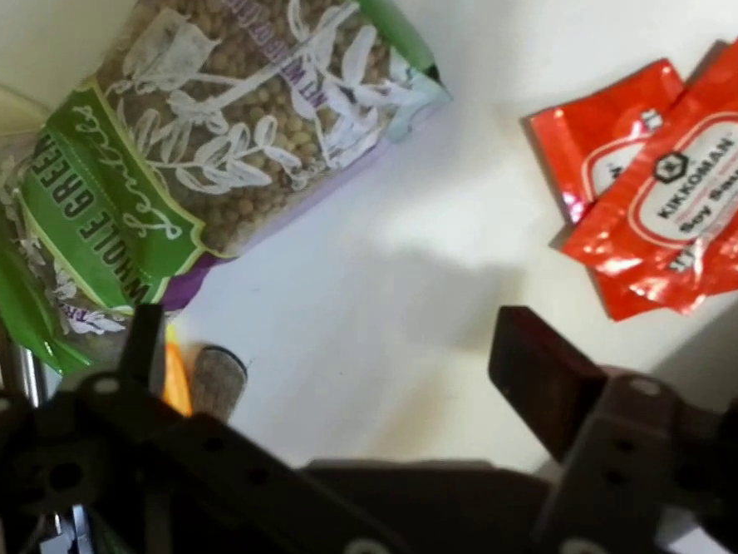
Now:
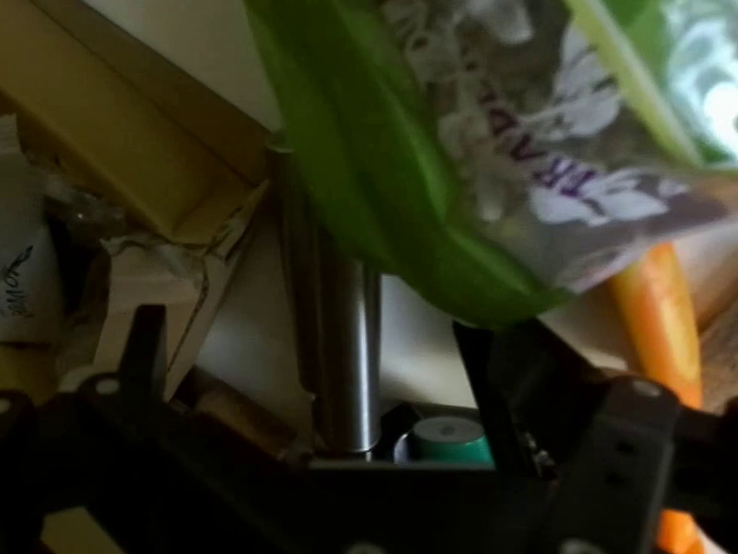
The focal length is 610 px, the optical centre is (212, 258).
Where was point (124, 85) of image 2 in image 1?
out of view
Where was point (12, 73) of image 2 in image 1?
out of view
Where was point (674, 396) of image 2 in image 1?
on the gripper
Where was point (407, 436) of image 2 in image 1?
hidden
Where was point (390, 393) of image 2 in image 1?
hidden
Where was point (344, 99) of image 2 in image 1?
[2, 269]
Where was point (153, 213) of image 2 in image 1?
out of view
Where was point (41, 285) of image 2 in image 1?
out of view
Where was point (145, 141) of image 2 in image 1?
out of view
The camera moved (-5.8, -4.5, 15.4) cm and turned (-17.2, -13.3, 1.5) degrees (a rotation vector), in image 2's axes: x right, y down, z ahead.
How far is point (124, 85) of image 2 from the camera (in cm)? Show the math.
Same point in image 1: out of view, so can't triangulate
Depth by eye ≈ 20.3 cm
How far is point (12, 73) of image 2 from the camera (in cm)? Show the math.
Same point in image 1: out of view, so can't triangulate
Depth by eye ≈ 19.3 cm
